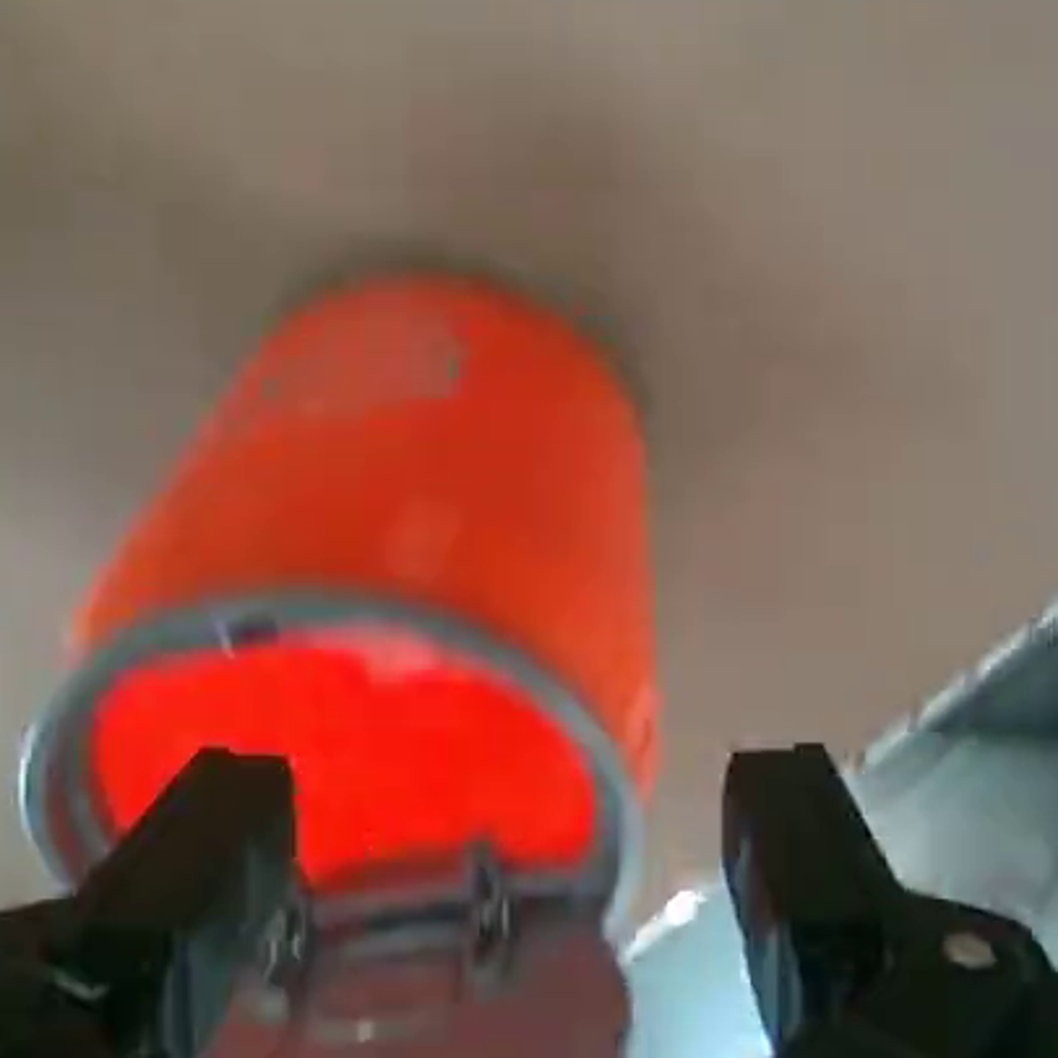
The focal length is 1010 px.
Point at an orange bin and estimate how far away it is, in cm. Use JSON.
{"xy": [379, 585], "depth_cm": 23.8}
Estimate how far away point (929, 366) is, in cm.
42.1
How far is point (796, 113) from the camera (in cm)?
37.3
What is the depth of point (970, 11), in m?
0.35
